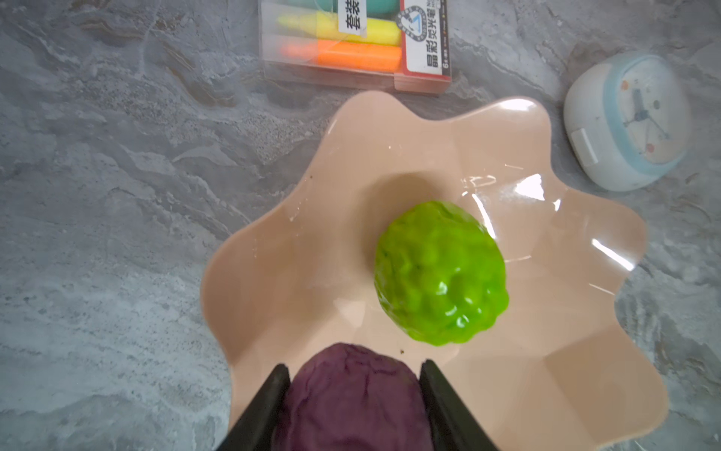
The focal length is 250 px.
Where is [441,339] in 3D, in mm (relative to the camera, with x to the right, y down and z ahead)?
(44, 50, 126)

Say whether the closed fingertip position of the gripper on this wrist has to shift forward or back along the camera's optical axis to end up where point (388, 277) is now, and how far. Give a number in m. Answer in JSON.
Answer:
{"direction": "forward", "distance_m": 0.041}

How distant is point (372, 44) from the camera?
17.6 centimetres

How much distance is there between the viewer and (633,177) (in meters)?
0.202

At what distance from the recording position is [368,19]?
17.5 centimetres

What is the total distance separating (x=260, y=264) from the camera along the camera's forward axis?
0.119 meters

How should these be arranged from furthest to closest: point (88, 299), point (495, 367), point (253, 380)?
point (495, 367) > point (88, 299) > point (253, 380)

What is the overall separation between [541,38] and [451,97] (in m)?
0.112

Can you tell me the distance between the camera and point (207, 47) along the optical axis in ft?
0.557

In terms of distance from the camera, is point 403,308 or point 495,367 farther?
point 495,367

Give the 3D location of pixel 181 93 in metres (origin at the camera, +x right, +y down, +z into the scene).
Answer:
(-0.112, -0.085, 0.165)

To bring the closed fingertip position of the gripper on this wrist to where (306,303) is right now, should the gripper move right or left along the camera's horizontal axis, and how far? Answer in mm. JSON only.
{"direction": "left", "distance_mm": 27}

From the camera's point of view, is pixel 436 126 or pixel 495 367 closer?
pixel 436 126

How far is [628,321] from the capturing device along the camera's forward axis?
0.233m

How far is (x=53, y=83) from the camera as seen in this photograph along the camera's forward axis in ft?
0.495

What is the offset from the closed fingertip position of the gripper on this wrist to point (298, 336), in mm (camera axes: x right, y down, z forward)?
(-31, 5, 51)

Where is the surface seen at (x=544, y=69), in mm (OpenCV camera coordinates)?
(172, -137, 228)

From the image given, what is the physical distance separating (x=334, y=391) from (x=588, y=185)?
28.2 cm

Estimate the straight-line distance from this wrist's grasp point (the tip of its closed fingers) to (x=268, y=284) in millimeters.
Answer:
59

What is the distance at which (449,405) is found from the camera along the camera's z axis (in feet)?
0.228

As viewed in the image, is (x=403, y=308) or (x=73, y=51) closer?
(x=403, y=308)

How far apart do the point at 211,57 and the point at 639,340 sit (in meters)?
0.420

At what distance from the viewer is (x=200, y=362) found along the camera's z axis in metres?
0.159

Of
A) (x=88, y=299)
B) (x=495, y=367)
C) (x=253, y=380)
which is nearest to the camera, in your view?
(x=253, y=380)

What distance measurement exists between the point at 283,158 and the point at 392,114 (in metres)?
0.085

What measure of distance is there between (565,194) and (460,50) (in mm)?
138

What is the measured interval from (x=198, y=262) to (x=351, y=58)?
0.163 m
